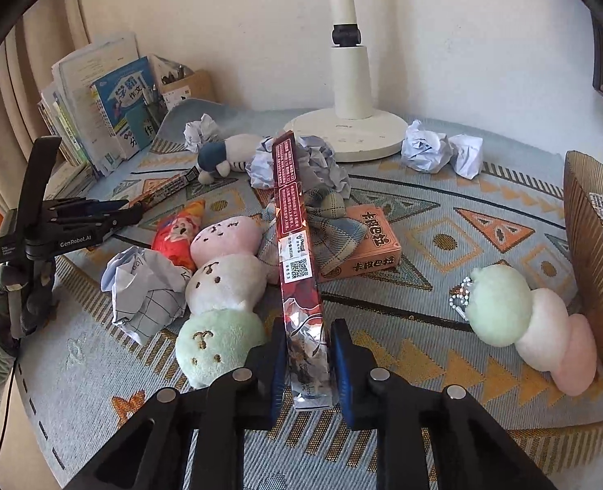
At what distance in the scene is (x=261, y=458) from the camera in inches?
3.50

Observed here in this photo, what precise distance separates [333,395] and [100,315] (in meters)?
0.205

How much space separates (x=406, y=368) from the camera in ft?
0.361

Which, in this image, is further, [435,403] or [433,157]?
[433,157]

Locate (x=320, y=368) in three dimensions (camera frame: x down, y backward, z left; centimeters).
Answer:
(5.1, -9.5, -0.8)

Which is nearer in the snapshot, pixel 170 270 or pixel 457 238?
pixel 170 270

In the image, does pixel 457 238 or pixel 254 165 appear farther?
pixel 254 165

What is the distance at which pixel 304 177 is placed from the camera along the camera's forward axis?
0.161 metres

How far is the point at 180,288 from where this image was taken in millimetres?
141

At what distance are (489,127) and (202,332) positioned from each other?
1.402ft

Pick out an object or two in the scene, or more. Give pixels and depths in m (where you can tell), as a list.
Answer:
- dark red box (294, 218): 0.131 m
- similar plush (532, 329)
- brown ribbed basket (598, 258)
- three-ball plush (222, 283): 0.127 m
- small orange carton (369, 242): 0.146 m

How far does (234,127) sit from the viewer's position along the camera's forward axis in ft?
1.262

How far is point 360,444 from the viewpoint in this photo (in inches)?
3.47

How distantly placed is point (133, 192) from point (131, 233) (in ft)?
0.371

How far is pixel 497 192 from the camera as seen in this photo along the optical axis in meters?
0.190

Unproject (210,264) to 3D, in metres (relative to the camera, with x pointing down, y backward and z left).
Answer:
(0.011, -0.137, 0.052)

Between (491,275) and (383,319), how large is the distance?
0.218 feet

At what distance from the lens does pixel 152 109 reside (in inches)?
15.74
